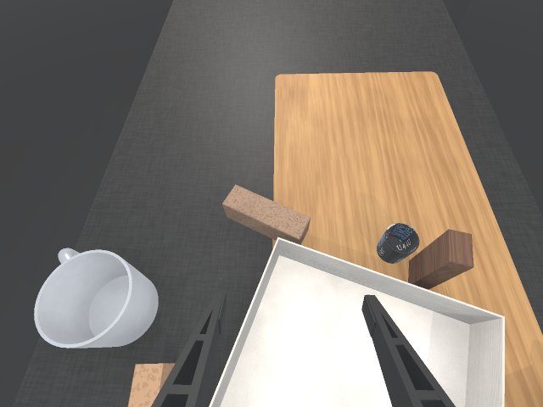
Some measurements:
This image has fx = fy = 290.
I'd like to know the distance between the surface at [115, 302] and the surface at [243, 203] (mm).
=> 157
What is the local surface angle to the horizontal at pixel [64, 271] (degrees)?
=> 87
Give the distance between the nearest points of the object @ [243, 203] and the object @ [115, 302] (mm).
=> 99
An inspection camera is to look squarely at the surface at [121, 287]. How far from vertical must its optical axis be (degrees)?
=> 0
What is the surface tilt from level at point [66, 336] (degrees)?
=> 87
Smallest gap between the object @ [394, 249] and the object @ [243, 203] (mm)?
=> 71
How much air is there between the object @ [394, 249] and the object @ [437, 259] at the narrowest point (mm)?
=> 5
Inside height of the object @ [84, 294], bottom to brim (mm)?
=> 61
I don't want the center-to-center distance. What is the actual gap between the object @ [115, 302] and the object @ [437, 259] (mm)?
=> 241
